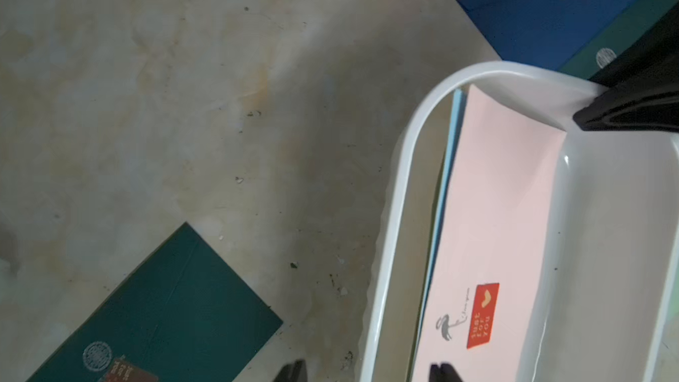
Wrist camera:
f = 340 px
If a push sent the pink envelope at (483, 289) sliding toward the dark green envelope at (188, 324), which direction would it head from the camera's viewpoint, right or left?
left
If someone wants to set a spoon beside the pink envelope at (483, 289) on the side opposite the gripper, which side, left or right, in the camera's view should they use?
right
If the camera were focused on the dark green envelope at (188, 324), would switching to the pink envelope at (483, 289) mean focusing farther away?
no
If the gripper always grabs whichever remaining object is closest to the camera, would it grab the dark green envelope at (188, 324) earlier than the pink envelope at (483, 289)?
no
